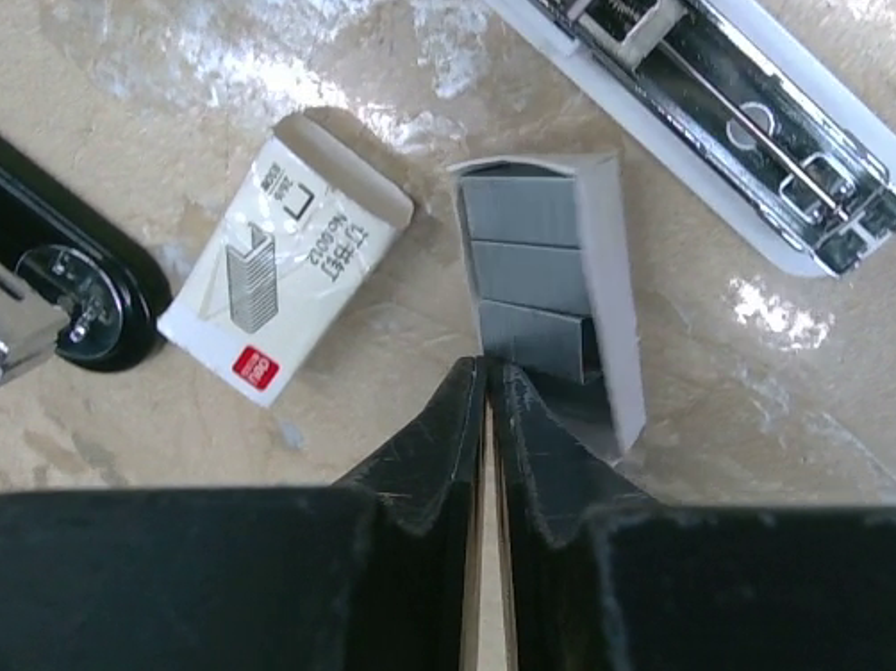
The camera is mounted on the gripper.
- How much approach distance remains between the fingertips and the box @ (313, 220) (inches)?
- About 0.6 inches.
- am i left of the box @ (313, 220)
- No.
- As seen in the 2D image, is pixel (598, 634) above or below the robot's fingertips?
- Below.
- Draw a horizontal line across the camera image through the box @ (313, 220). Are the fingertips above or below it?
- Below.
